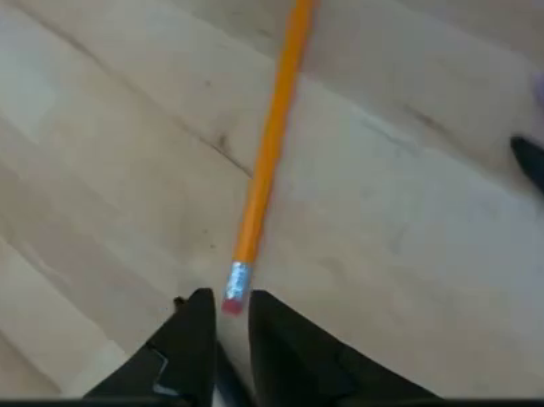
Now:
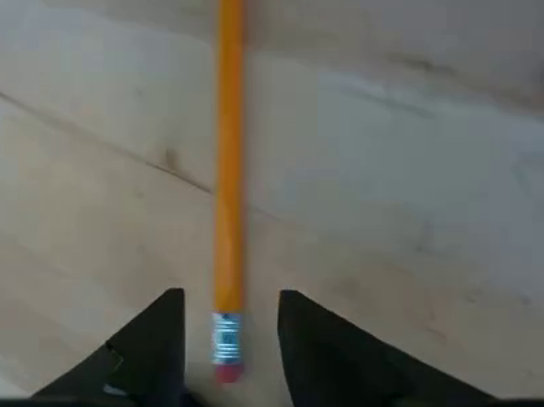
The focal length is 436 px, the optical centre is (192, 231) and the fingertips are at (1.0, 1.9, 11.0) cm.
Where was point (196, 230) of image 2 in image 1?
[230, 199]
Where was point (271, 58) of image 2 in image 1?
[316, 83]
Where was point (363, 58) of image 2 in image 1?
[384, 101]
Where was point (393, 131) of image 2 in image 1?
[392, 161]
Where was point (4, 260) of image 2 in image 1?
[68, 192]
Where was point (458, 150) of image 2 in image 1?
[433, 185]
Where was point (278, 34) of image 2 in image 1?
[325, 67]
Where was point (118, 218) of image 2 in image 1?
[170, 178]
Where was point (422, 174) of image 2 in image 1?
[405, 196]
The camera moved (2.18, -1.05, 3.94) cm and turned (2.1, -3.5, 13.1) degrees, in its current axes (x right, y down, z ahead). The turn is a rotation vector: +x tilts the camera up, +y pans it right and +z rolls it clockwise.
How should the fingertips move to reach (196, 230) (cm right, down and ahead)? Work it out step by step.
In image 1: (230, 199)
Lens distortion: small
Corrected for the turn = (230, 199) rotated by (-2.1, 3.5, -13.1) degrees = (250, 204)
Parallax in x = 250 - 196 = 54 px
Pixels from centre = 250 - 192 = 58 px
Depth = (focal length × move right - pixels from centre × move ahead) / parallax = (436 × 2.18 - 58 × 3.94) / 54 = (950.48 - 228.52) / 54 = 721.96 / 54 = 13.4 cm
Right of the camera = (x - centre x) × depth / focal length = (196 - 192) × 13.4 / 436 = 0.1 cm
Down from the camera = (y - centre y) × depth / focal length = (230 - 231) × 13.4 / 436 = 0.0 cm
Offset = (right, down, depth) - fingertips = (0.1, 0.0, 13.4) - (1.0, 1.9, 11.0) = (-0.9, -1.9, 2.4) cm
If I closed now, would that point be between the fingertips? no
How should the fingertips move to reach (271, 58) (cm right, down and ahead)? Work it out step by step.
In image 1: (316, 83)
Lens distortion: small
Corrected for the turn = (316, 83) rotated by (-2.1, 3.5, -13.1) degrees = (308, 71)
Parallax in x = 308 - 271 = 37 px
Pixels from centre = 308 - 192 = 116 px
Depth = (focal length × move right - pixels from centre × move ahead) / parallax = (436 × 2.18 - 116 × 3.94) / 37 = (950.48 - 457.04) / 37 = 493.44 / 37 = 13.3 cm
Right of the camera = (x - centre x) × depth / focal length = (271 - 192) × 13.3 / 436 = 2.4 cm
Down from the camera = (y - centre y) × depth / focal length = (58 - 231) × 13.3 / 436 = -5.3 cm
Offset = (right, down, depth) - fingertips = (2.4, -5.3, 13.3) - (1.0, 1.9, 11.0) = (1.4, -7.2, 2.3) cm
If I closed now, would that point be between the fingertips? no
